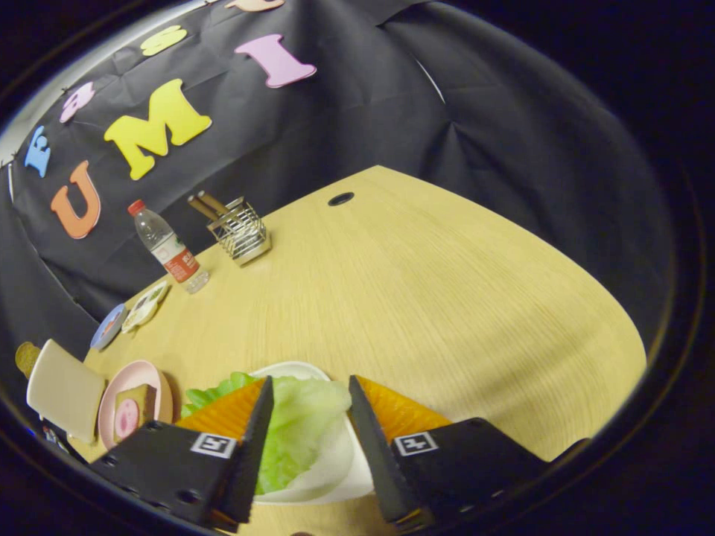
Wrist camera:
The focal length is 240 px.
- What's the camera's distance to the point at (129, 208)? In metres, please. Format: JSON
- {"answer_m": 0.266}
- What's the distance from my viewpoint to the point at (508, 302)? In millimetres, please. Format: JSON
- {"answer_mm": 167}
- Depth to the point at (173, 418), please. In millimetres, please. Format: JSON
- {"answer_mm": 146}
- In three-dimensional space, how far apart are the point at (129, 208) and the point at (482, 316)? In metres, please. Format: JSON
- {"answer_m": 0.536}
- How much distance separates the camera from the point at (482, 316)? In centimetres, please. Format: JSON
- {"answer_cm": 16.9}
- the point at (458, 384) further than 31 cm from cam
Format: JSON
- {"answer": false}
